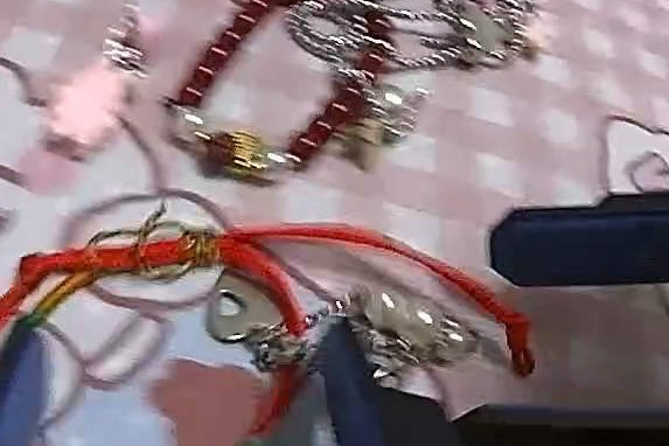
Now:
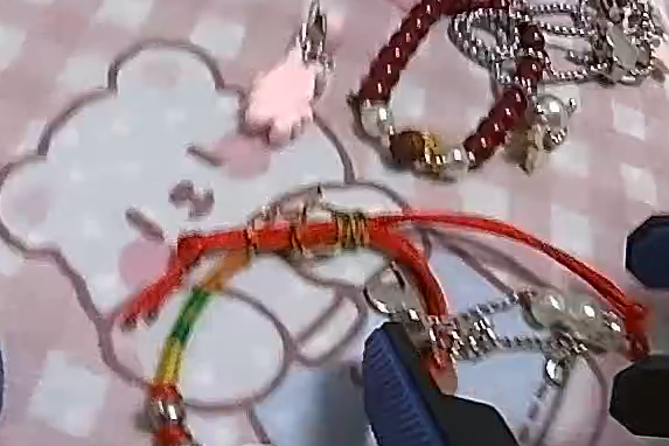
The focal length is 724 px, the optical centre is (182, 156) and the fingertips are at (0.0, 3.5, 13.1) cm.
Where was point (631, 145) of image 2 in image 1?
[491, 132]
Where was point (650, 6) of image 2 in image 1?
out of view
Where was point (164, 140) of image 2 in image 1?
out of view
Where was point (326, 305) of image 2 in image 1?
[123, 324]
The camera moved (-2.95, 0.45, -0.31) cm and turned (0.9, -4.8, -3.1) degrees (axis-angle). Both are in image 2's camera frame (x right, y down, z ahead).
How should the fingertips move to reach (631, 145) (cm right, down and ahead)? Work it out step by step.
In image 1: (491, 132)
Lens distortion: too large to triangulate
Depth by eye ≈ 17.5 cm
Right of the camera ≈ 12.6 cm
Down from the camera ≈ -0.3 cm
From the fingertips = (right, down, depth) - fingertips = (12.6, -0.3, 17.5) - (0.0, 3.5, 13.1) = (12.6, -3.8, 4.4) cm
Between the fingers? no
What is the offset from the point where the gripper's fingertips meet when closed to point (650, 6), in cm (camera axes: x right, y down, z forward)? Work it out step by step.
In image 1: out of view, so can't triangulate
Depth by eye ≈ 20.1 cm
Right of the camera ≈ 15.6 cm
Down from the camera ≈ -5.0 cm
From the fingertips = (right, down, depth) - fingertips = (15.6, -5.0, 20.1) - (0.0, 3.5, 13.1) = (15.6, -8.5, 7.0) cm
Between the fingers? no
